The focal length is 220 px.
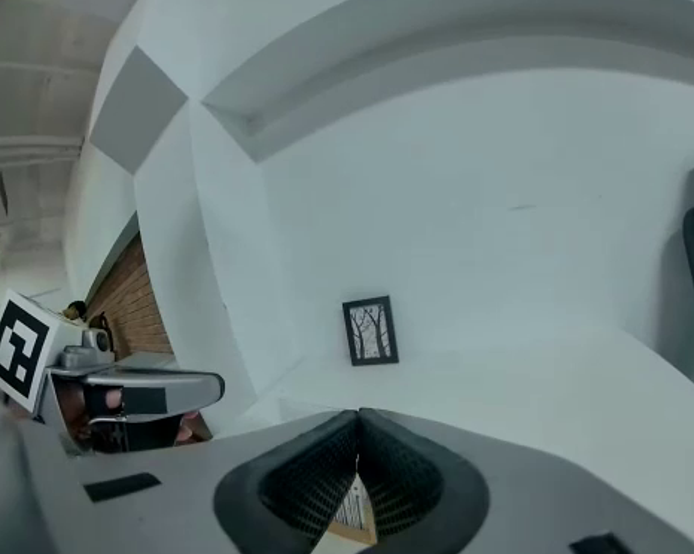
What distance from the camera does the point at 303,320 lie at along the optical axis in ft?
1.95

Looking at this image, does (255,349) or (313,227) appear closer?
(255,349)

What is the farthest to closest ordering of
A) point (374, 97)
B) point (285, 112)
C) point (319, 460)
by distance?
1. point (285, 112)
2. point (374, 97)
3. point (319, 460)

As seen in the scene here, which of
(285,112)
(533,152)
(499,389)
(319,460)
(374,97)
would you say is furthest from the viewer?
(285,112)

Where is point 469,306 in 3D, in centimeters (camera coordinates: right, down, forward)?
(25.3, 5.7, 42.1)

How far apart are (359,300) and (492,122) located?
1.548 ft

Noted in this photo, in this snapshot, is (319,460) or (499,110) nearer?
(319,460)

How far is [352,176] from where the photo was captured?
1.584 ft

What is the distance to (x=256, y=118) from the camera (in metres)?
0.56

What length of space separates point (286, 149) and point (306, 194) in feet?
0.45

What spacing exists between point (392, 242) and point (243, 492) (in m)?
0.47

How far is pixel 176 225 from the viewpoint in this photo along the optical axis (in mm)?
477

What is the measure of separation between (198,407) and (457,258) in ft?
1.51

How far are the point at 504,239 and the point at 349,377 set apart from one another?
16.91 inches

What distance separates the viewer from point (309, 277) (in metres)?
0.57

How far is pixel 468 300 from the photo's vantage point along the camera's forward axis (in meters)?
0.42

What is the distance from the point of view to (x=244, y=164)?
0.55 metres

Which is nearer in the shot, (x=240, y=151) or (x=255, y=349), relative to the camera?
(x=255, y=349)

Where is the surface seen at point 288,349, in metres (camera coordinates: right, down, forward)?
(-0.157, 0.189, 0.567)

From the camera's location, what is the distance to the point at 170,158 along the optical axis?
1.509 feet

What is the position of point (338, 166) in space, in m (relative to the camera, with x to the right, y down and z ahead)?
(-0.021, -0.253, 0.491)

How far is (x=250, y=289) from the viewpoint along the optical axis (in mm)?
506

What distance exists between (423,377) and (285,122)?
0.68m
